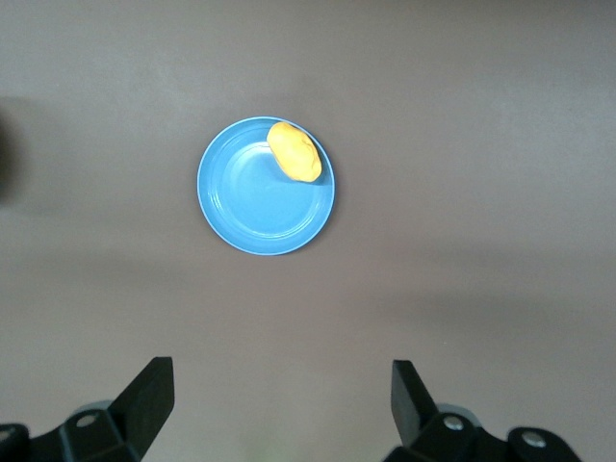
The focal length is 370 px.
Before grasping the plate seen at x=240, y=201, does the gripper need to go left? yes
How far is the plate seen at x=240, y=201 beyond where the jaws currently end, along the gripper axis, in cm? 41 cm from the fingertips.
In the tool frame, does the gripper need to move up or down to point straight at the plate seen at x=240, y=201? You'd move up.
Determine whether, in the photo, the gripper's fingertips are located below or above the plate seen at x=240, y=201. The gripper's fingertips appear below the plate seen at x=240, y=201 in the photo.
